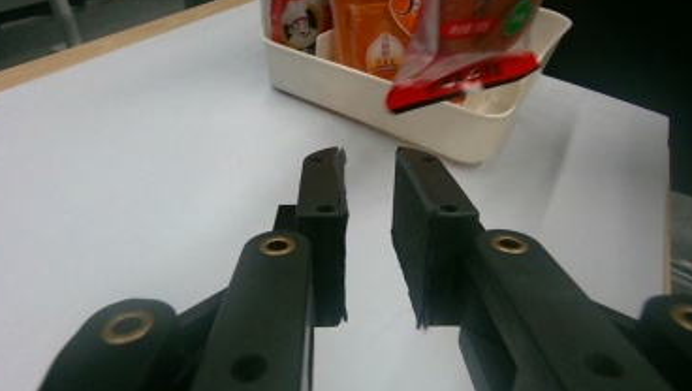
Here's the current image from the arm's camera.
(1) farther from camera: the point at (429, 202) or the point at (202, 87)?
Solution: That's the point at (202, 87).
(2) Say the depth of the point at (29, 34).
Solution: Its depth is about 176.3 centimeters.
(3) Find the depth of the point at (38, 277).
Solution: Somewhere near 22.0 centimeters.
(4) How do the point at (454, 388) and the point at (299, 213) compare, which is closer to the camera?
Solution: Closer: the point at (299, 213)
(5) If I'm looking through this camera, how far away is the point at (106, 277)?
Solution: Approximately 22.5 centimeters.
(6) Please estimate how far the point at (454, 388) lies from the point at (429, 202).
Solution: That's roughly 15.3 centimeters.
